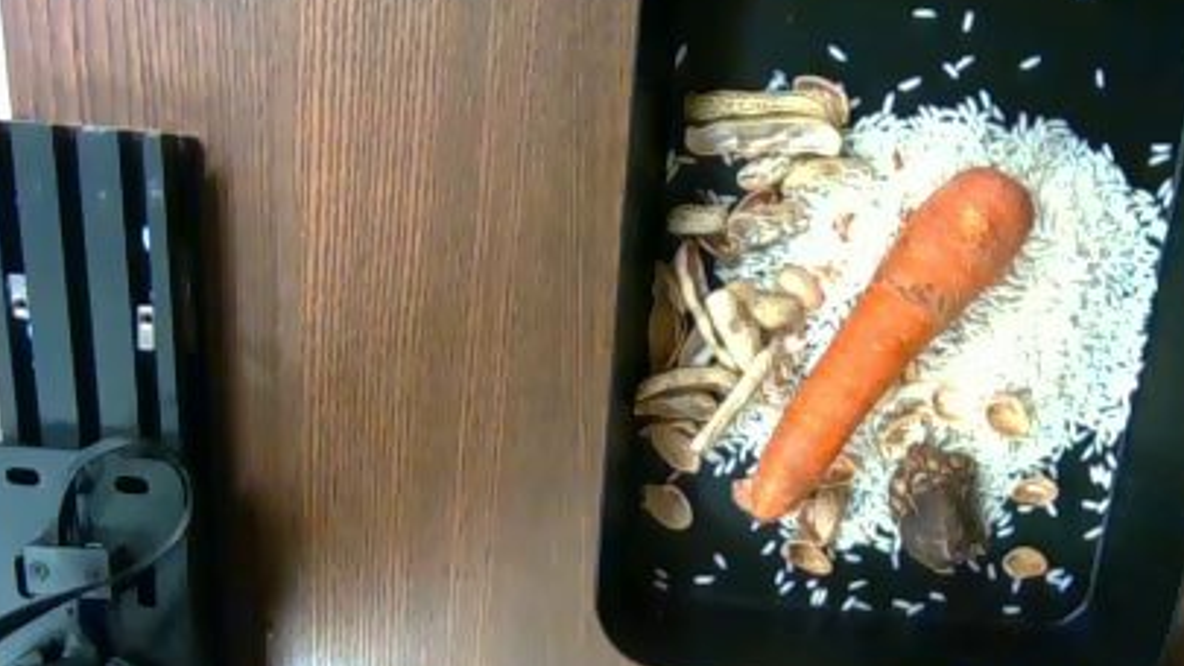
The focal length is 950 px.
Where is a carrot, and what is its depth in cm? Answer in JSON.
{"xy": [957, 246], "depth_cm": 29.1}
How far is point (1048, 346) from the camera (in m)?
0.322
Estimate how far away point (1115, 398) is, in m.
0.329
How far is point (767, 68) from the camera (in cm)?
30.5
